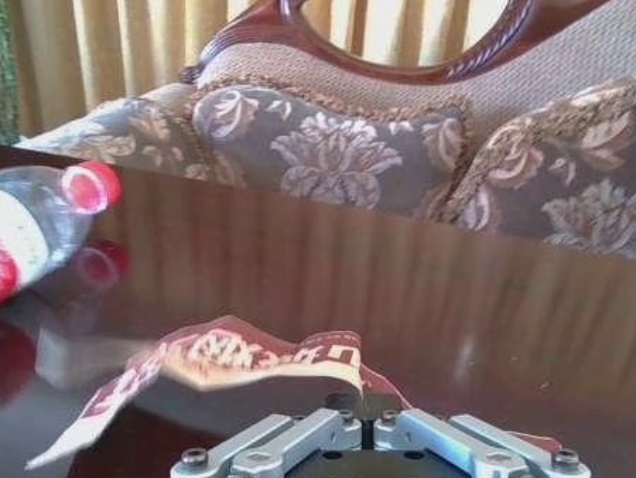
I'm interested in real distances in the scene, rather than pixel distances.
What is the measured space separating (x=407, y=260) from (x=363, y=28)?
184.5cm

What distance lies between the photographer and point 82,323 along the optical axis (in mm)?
300

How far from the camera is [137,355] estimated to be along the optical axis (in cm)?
27.9

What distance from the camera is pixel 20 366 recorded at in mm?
266

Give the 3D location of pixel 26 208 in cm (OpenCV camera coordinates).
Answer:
(-15.7, -1.6, 30.2)

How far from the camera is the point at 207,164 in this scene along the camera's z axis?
4.753ft

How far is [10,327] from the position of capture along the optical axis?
11.48 inches

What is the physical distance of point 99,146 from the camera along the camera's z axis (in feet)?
3.949

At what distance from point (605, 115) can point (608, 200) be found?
18.5 cm

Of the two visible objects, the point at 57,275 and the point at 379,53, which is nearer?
the point at 57,275

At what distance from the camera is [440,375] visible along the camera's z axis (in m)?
0.277

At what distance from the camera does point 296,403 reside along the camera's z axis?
0.255 metres

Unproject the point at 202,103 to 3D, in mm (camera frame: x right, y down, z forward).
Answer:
(-290, -341, 1433)

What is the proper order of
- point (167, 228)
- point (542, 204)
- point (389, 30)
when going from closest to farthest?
point (167, 228)
point (542, 204)
point (389, 30)

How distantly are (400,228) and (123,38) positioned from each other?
216.4cm

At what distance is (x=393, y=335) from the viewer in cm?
30.6

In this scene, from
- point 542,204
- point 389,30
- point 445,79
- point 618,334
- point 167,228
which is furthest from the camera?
point 389,30

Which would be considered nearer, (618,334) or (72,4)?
(618,334)

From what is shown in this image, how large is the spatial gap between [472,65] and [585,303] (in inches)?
50.13

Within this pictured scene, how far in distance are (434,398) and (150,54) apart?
2309mm

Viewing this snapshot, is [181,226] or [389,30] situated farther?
[389,30]

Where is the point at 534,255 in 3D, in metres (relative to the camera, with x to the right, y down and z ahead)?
(0.159, 0.012, 0.400)

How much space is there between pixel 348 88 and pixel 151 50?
3.748 ft
